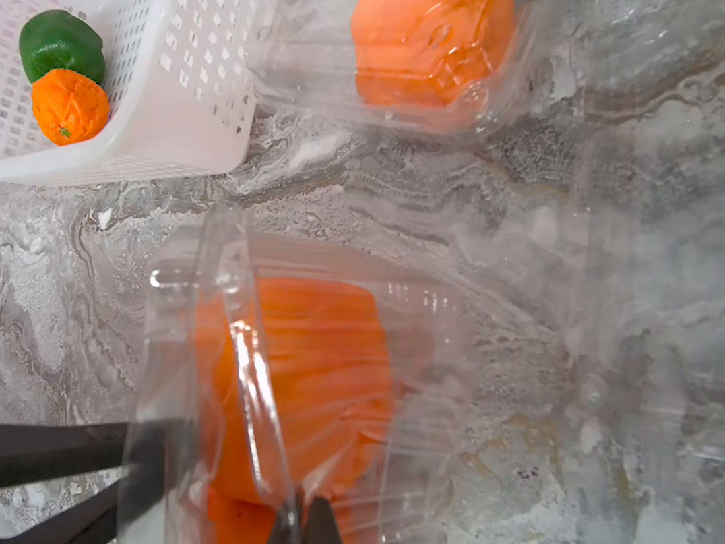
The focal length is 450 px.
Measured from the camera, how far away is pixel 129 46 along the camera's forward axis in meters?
0.405

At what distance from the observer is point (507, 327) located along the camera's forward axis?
0.199 m

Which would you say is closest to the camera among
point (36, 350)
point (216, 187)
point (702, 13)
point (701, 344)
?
point (701, 344)

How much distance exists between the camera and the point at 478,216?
0.704ft

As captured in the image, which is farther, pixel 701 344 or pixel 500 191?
pixel 500 191

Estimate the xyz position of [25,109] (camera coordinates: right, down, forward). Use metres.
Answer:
(-0.337, -0.152, 0.407)

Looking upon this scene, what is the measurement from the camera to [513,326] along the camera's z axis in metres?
0.198

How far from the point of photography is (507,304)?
0.201 metres

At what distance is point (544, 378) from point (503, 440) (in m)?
0.028

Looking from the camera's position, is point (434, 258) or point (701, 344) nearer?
point (701, 344)

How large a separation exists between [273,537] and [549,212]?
0.165m

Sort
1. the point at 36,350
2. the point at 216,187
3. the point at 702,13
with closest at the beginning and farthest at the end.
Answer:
1. the point at 702,13
2. the point at 216,187
3. the point at 36,350

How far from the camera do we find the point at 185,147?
23.9 centimetres

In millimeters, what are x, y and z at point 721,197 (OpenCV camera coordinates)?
(121, -24, 176)

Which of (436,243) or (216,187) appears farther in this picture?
(216,187)

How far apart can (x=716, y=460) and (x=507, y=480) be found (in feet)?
0.208

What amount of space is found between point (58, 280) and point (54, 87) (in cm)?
16.3

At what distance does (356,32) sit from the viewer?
0.196 metres

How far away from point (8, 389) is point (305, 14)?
0.419 meters

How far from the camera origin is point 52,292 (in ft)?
1.289

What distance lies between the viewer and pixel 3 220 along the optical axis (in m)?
0.492

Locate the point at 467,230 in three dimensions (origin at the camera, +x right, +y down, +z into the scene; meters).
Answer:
(0.045, -0.018, 0.216)

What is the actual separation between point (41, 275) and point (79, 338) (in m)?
0.112
